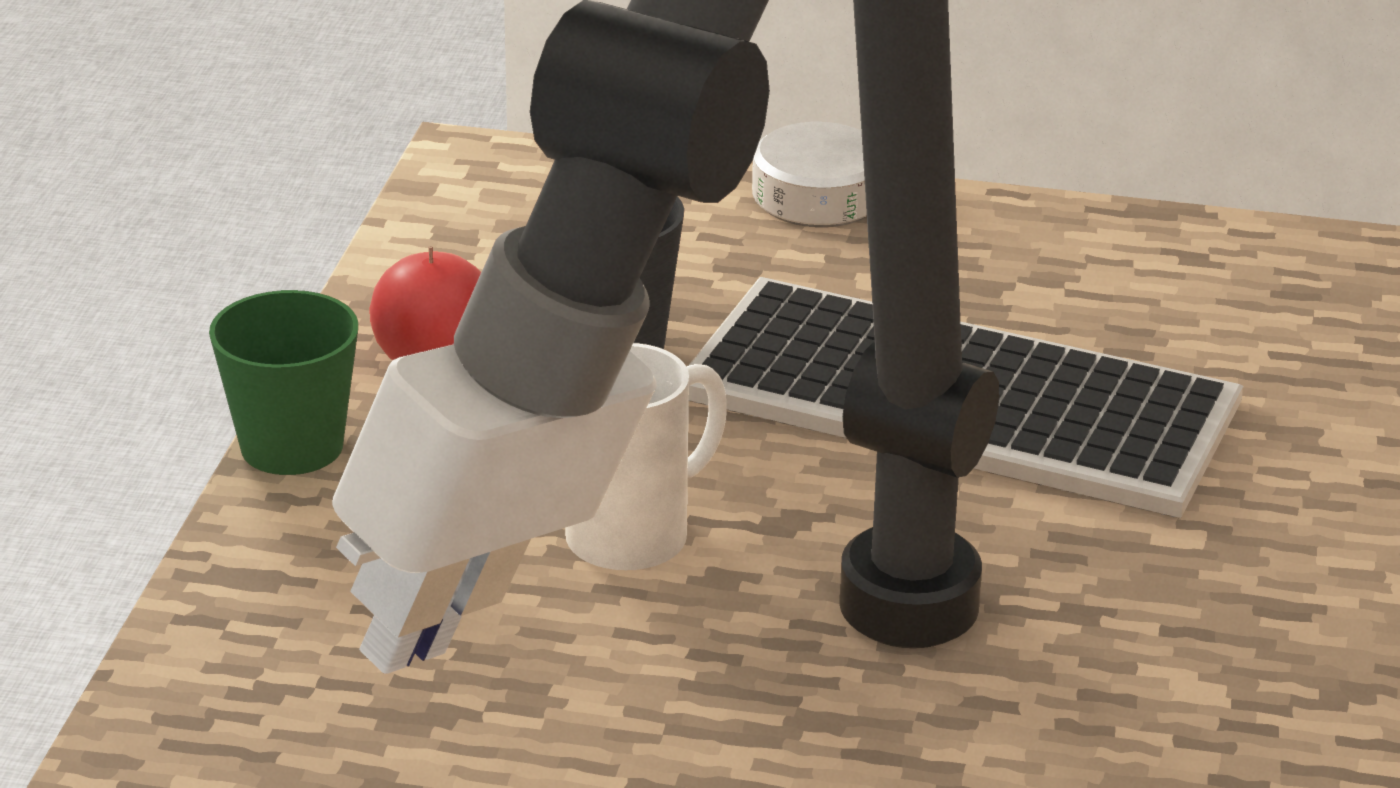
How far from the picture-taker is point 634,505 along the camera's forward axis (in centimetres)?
164.3

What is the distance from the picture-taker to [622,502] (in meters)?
1.642

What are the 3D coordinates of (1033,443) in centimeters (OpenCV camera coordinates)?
(18.6, 2.8, 174.3)

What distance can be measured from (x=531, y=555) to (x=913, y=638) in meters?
0.216

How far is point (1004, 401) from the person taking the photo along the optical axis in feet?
5.836

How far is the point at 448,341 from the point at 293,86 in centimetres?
204.4

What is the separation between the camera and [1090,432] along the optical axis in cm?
175.8

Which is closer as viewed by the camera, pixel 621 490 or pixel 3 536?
pixel 621 490

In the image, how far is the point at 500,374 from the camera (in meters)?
1.072

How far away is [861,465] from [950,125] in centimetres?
35.2

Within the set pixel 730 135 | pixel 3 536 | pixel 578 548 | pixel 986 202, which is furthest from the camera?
pixel 3 536

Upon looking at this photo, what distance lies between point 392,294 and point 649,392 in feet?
2.251

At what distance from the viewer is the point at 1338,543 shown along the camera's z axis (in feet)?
5.560

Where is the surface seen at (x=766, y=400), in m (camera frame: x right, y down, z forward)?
(0.038, 0.004, 1.783)

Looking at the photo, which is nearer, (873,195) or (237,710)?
(873,195)

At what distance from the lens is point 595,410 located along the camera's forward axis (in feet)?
3.582

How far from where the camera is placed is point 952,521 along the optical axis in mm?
1596
